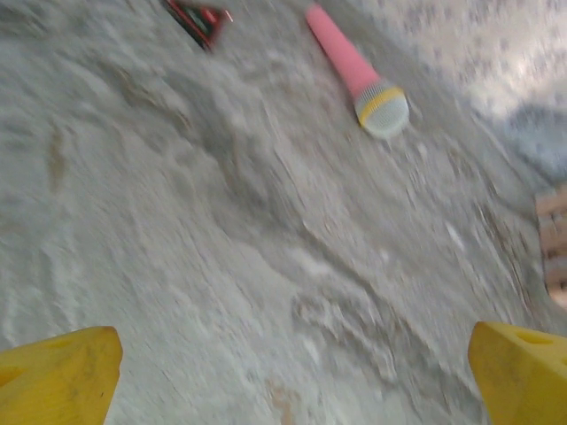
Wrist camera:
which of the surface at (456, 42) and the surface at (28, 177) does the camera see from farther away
I think the surface at (456, 42).
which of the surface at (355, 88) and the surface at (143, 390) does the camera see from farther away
I think the surface at (355, 88).
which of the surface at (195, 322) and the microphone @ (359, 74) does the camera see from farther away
I think the microphone @ (359, 74).
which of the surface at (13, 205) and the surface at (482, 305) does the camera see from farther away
I think the surface at (482, 305).
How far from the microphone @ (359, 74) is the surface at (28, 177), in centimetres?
I get 30.5 cm.
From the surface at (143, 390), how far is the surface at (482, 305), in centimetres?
That's roughly 32.9 cm.
